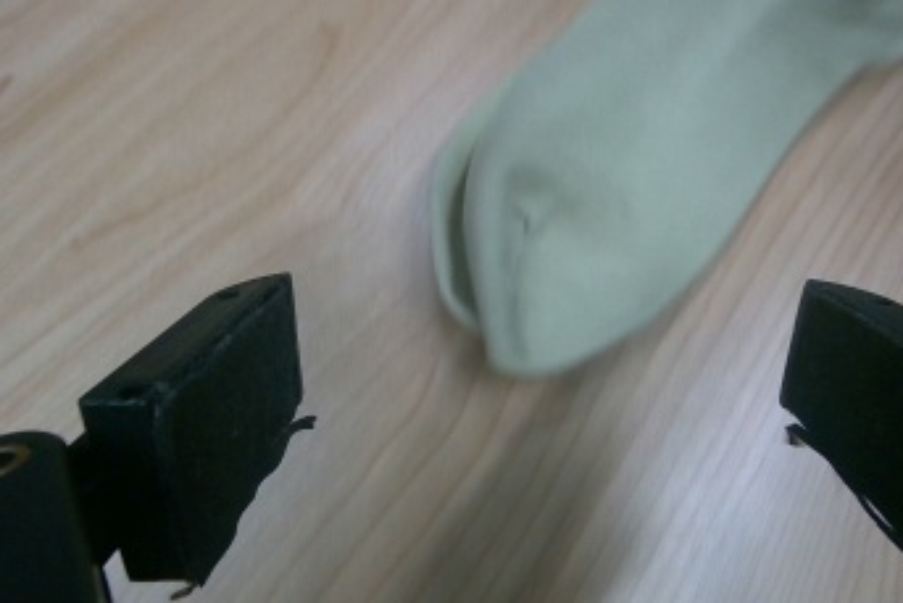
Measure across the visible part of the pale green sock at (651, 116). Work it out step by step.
Actual span ≈ 8.1 cm
Edge pixels: (566, 31), (745, 210)
Apparent span = sqrt((745 - 566)^2 + (210 - 31)^2) = 253 px
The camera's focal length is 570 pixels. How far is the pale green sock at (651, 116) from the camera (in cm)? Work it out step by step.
Distance from the camera = focal length * actual span / apparent span = 570 * 8.1 / 253 = 18.2 cm
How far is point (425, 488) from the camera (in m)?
0.13
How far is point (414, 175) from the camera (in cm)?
16.4
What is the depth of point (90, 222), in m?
0.15
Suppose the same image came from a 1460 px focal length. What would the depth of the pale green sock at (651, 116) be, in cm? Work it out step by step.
Distance from the camera = focal length * actual span / apparent span = 1460 * 8.1 / 253 = 46.7 cm
